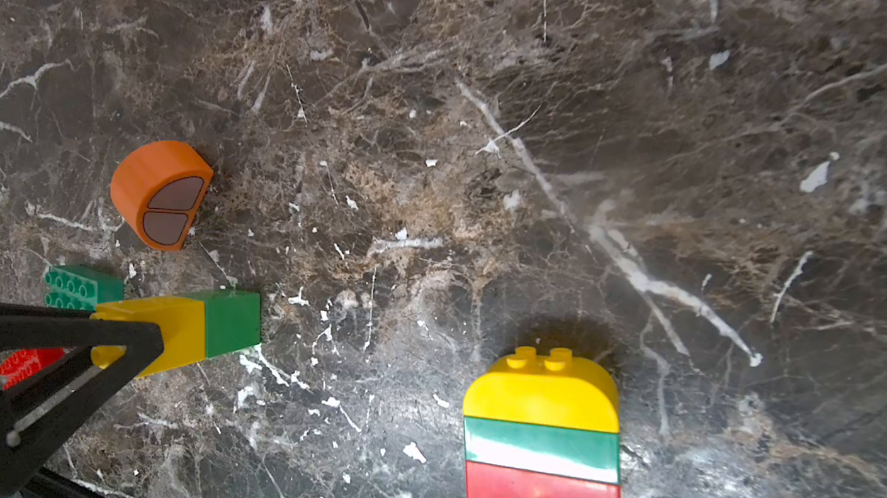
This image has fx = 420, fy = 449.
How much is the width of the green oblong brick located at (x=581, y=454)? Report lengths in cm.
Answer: Just about 1.8 cm.
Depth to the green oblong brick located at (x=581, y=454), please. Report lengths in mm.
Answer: Approximately 167 mm.
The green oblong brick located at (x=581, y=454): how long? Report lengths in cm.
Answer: around 6.2 cm
